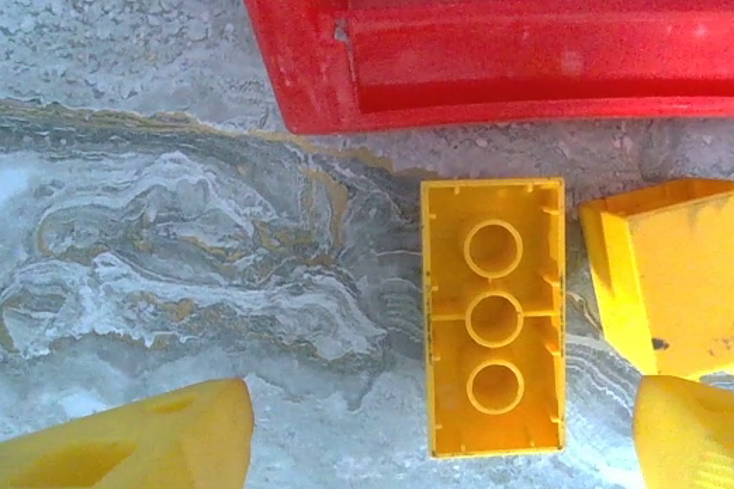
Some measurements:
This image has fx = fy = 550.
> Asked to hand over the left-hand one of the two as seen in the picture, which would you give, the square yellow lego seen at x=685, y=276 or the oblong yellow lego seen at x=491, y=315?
the oblong yellow lego
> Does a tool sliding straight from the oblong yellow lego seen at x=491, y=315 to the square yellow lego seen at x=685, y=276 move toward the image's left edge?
no
